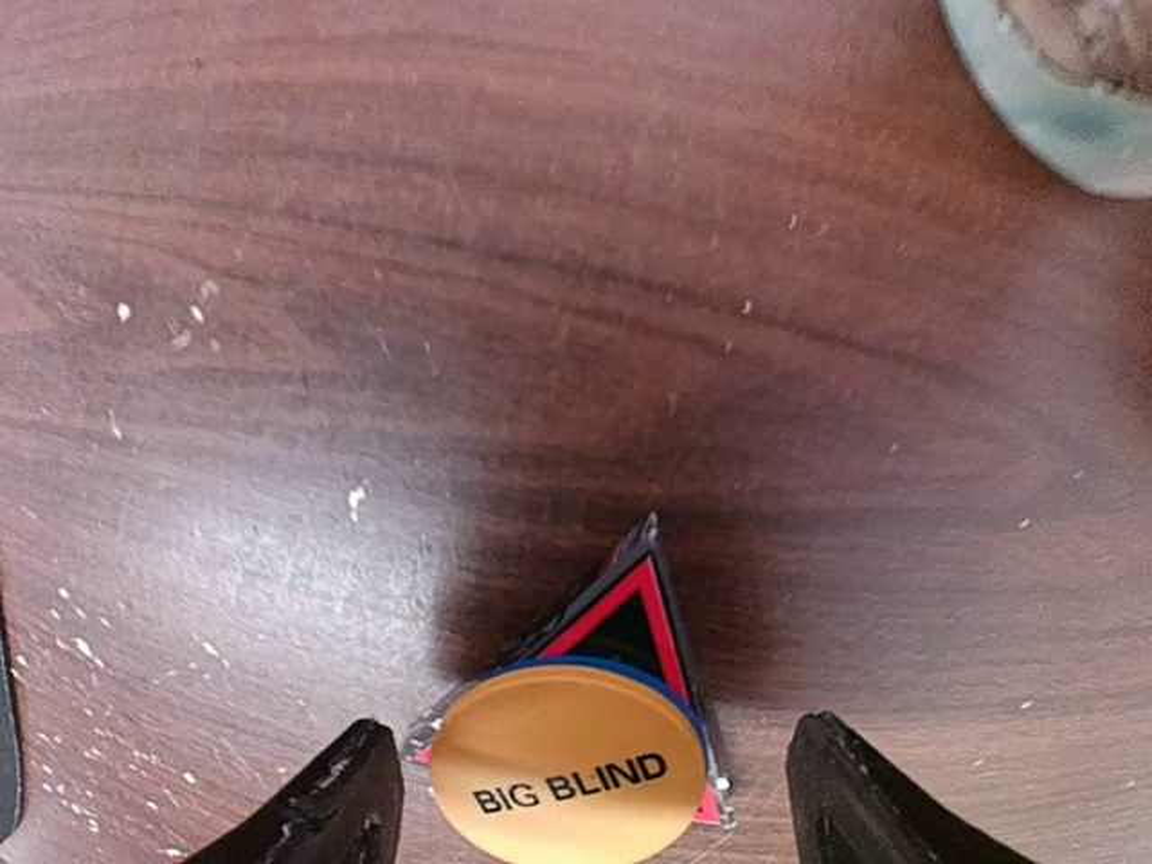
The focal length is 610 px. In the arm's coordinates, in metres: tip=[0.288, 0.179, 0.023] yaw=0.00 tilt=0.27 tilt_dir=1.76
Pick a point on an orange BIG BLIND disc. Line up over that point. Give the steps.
Orange BIG BLIND disc: pixel (566, 764)
Going straight down, the gripper lands at: (594, 755)
Gap right in the image ≈ -0.004 m
Gap up in the image ≈ 0.001 m
Image right, in the arm's axes = (cos(yaw), sin(yaw)) = (cos(0.00), sin(0.00)) = (1.000, 0.000)
Image up, in the arm's axes = (-sin(yaw), cos(yaw)) = (0.000, 1.000)
Move = gap right · image right + gap up · image up = -0.004 · (1.000, 0.000) + 0.001 · (0.000, 1.000) = (-0.004, 0.001) m
Goal = tip + move = (0.288, 0.179) + (-0.004, 0.001) = (0.284, 0.180) m
Distance to move = √((-0.004)² + 0.001²) = 0.004 m
Lined up to begin with (within 0.02 m)? 0.004 < 0.02, so yes
